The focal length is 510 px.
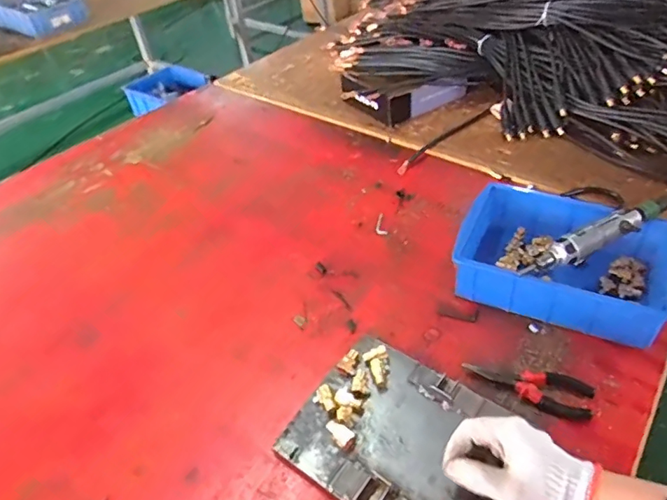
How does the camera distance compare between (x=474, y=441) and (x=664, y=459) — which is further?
(x=664, y=459)

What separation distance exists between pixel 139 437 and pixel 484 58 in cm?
101.5

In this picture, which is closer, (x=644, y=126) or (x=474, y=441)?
(x=474, y=441)

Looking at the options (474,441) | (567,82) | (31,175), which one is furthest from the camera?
(31,175)

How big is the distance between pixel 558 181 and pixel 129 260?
76.6cm

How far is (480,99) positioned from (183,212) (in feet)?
2.37

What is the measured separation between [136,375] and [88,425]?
0.264ft

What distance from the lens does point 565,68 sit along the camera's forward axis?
1033mm

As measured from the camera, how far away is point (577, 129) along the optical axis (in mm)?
998

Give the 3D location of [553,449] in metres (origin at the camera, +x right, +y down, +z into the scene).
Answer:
(0.219, 0.198, 0.486)

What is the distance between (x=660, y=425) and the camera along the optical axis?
1302 millimetres

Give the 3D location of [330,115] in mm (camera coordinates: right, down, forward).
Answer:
(-5, -320, 1209)

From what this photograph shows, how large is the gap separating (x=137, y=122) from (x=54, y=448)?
0.83 m

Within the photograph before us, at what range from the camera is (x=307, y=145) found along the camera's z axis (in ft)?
3.66

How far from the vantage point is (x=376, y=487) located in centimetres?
53.8

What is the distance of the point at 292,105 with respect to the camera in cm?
127.2

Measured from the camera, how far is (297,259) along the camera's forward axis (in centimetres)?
83.5

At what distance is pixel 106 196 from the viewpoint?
3.323ft

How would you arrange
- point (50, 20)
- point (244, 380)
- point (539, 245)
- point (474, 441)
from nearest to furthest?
point (474, 441) < point (244, 380) < point (539, 245) < point (50, 20)

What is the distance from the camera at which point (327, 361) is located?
0.69 meters

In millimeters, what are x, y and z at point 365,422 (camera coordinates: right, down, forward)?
(40, 204, 602)

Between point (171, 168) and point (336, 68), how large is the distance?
1.507ft

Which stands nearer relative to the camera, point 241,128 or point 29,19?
point 241,128
